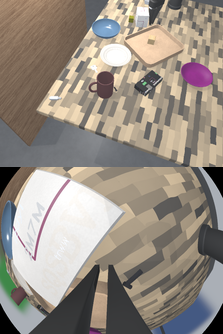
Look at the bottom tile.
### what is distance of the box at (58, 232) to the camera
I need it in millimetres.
23 millimetres

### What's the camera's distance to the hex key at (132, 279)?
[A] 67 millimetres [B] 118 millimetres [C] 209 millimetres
B

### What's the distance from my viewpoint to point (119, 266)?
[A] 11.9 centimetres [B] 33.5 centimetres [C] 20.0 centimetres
A

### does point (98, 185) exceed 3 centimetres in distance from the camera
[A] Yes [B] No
A

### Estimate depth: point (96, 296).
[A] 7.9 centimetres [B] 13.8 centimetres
B

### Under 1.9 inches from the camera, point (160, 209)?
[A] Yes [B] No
B

